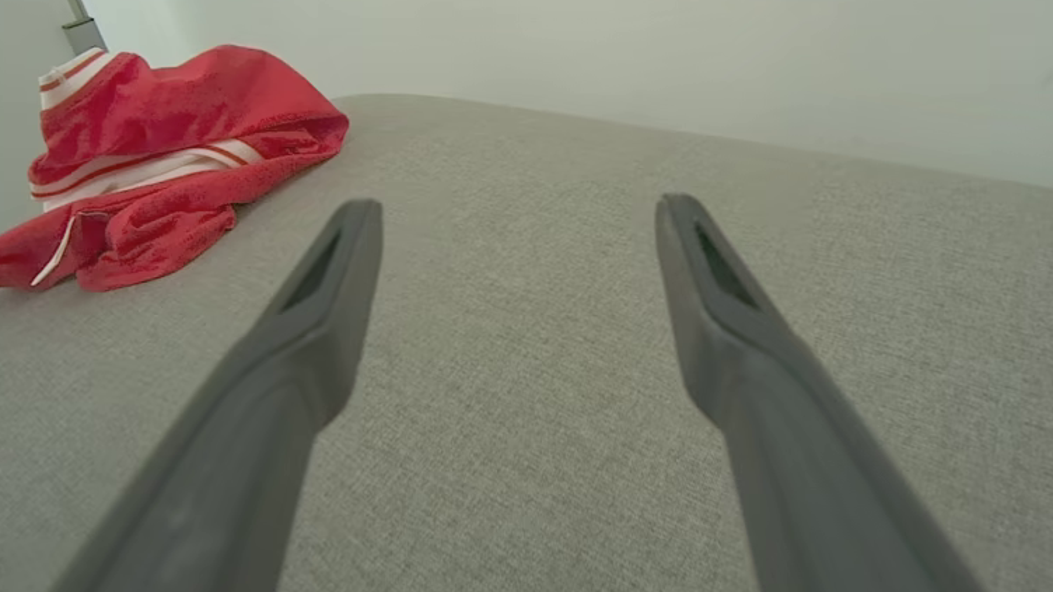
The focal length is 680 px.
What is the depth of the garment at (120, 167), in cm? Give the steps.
Real size ≈ 13.2 cm
Edges: (50, 73), (191, 261)
Apparent size = √((191 - 50)² + (261 - 73)²) = 235 px
Distance = focal length × real size / apparent size = 680 × 13.2 / 235 = 38.2 cm
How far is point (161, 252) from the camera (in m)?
0.372
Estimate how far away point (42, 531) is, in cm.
24.6
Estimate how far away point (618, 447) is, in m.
0.223
